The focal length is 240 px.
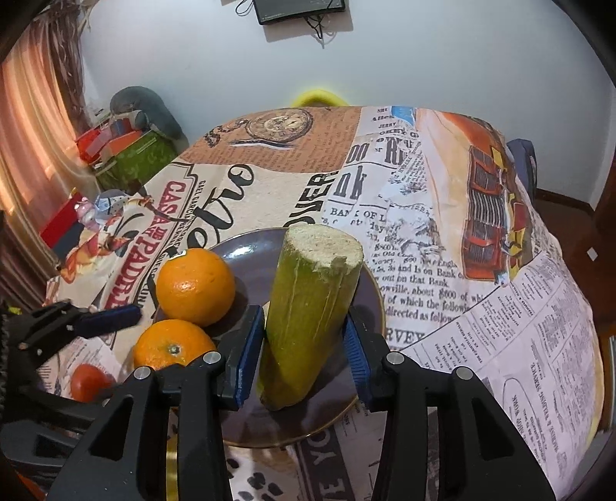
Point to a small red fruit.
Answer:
(90, 381)

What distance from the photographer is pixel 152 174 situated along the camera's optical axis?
1197 millimetres

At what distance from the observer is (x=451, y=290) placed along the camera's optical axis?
0.169 meters

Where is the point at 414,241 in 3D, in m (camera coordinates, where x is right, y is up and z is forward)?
(0.110, 0.014, 0.211)

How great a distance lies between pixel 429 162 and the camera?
26.5 cm

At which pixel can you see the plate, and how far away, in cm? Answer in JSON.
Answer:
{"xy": [369, 292], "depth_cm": 17.0}

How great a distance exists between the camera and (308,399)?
5.26 inches

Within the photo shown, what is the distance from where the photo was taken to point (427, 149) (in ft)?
0.921

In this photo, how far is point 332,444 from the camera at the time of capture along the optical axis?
0.117 m

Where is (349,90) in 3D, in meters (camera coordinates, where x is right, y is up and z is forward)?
(0.234, 0.786, 0.923)

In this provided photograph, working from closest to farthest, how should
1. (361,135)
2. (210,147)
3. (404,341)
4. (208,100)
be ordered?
(404,341), (361,135), (210,147), (208,100)

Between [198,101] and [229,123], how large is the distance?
1001 millimetres

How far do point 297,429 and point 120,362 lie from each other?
0.640 ft

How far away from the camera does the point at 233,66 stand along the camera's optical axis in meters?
0.908

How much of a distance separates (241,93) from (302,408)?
1.351 metres

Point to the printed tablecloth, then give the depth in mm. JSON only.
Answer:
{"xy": [481, 308], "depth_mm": 150}

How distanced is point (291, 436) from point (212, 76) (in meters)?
1.452

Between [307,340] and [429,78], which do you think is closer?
[307,340]

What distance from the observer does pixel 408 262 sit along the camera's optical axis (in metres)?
0.197

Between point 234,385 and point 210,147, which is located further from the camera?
point 210,147
